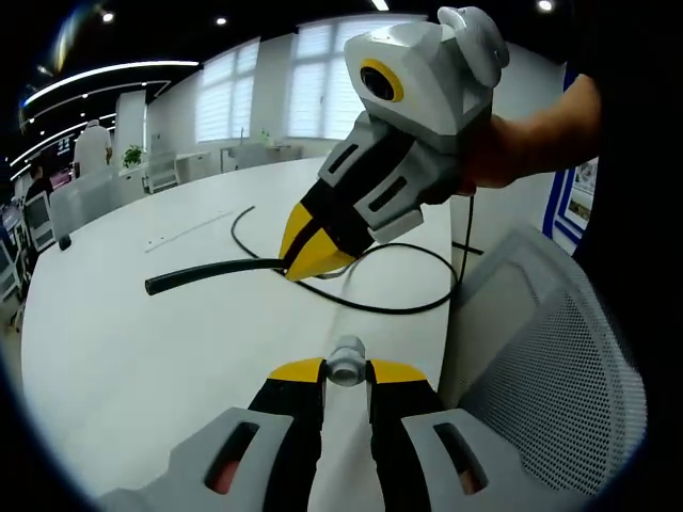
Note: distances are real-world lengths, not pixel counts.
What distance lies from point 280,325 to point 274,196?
58.6cm

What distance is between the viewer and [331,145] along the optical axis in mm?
2656

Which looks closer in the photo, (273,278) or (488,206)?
(273,278)

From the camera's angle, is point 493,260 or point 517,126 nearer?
point 517,126

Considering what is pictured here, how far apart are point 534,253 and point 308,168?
140.9cm

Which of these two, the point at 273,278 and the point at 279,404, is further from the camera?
the point at 273,278

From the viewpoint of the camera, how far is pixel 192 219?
20.89 inches

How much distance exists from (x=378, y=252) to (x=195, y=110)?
5546 mm

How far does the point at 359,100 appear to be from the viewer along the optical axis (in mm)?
2243

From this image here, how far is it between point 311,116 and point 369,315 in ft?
10.05

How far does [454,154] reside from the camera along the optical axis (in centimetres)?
10.5

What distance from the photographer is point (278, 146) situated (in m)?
2.65

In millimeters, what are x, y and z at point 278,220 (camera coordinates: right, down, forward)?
(-170, -99, 556)

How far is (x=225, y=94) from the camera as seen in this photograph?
2.95 m

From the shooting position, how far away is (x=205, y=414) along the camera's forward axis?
0.15m

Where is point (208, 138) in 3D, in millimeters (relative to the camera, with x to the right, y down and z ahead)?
(-2771, -2465, 3515)

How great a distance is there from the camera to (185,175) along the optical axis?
2699 millimetres

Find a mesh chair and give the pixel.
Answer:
[555, 353]
